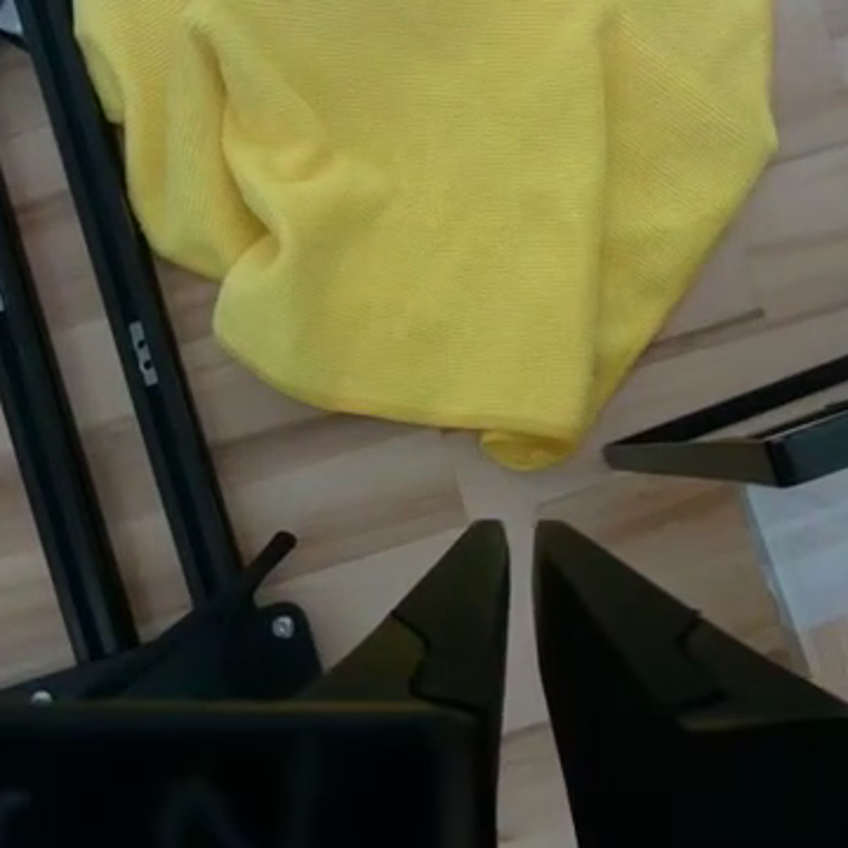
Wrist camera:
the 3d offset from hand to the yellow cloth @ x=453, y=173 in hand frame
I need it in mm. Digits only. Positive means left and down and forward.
(+10, -48, +260)
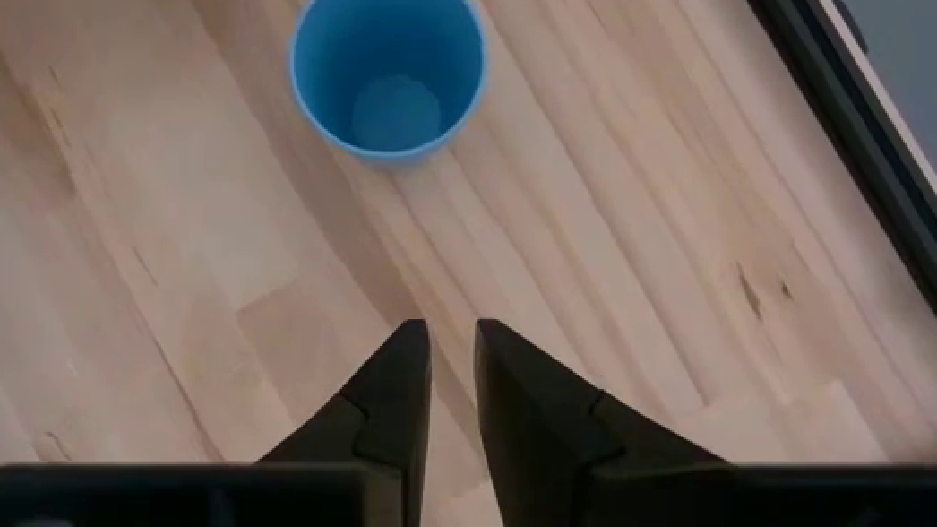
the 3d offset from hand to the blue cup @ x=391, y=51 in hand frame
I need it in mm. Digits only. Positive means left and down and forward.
(+17, -41, +223)
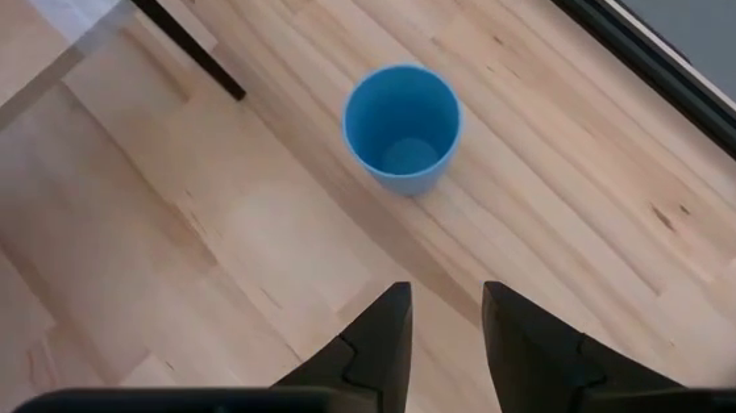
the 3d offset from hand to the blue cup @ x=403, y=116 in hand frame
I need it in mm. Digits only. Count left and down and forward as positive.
(+18, -15, +261)
